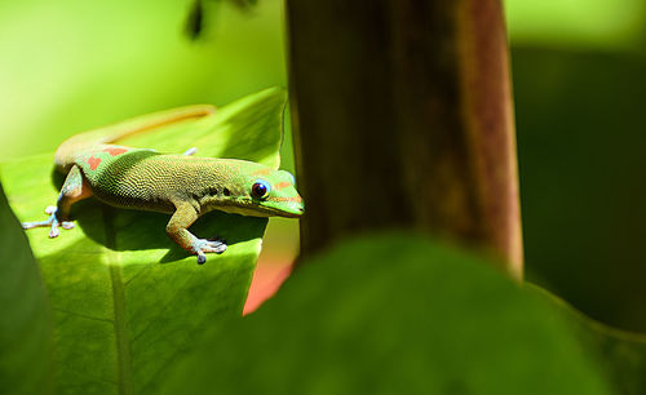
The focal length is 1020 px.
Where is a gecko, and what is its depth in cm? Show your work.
Location: (167, 182)
Edge pixels: (56, 169), (301, 200)
Apparent size = √((301 - 56)² + (200 - 169)²) = 247 px
True size ≈ 5.2 cm
Depth = focal length · true size / apparent size = 1020 · 5.2 / 247 = 21.5 cm
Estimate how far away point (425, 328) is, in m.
0.096
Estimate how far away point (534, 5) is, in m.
0.249
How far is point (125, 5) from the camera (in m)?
0.241
